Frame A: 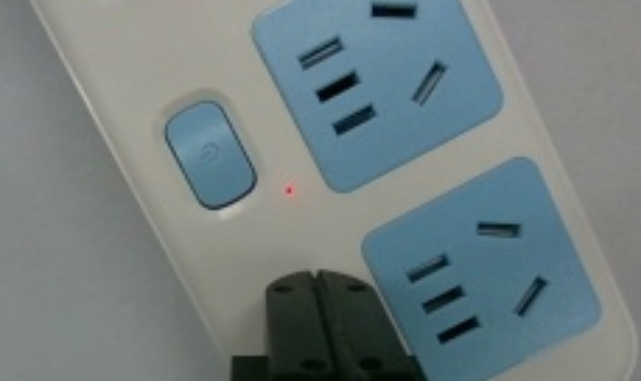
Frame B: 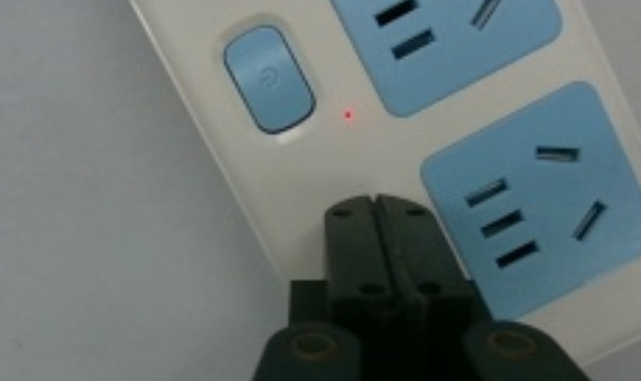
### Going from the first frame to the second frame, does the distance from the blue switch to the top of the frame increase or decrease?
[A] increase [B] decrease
B

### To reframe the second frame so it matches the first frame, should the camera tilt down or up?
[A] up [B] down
A

